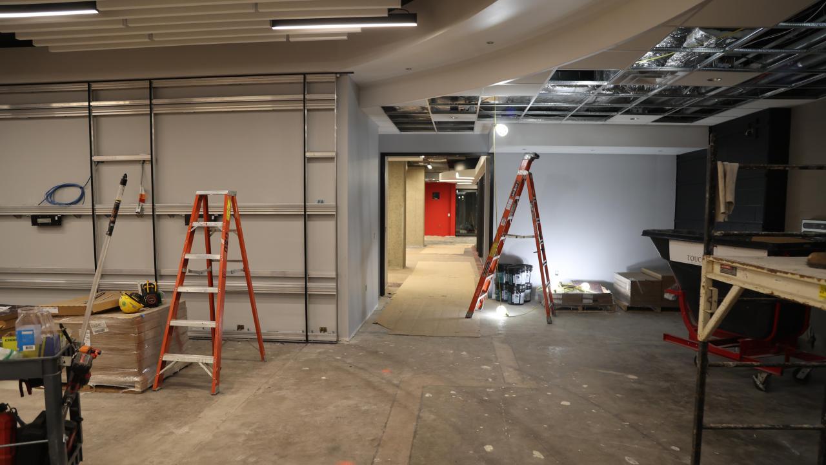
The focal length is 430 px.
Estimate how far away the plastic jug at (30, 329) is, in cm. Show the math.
Edge pixels: (27, 307), (29, 357)
True size ≈ 23.8 cm
Size in the image = √((29 - 27)² + (357 - 307)²) = 50 px
Depth = focal length · true size / size in the image = 430 · 23.8 / 50 = 204.7 cm
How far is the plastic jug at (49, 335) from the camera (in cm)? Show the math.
Edge pixels: (45, 309), (49, 356)
True size ≈ 22.5 cm
Size in the image = √((49 - 45)² + (356 - 309)²) = 47 px
Depth = focal length · true size / size in the image = 430 · 22.5 / 47 = 205.9 cm
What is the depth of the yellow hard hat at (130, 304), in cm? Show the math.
Edge pixels: (118, 304), (144, 304)
True size ≈ 21.4 cm
Size in the image = 144 - 118 = 26 px
Depth = focal length · true size / size in the image = 430 · 21.4 / 26 = 353.9 cm
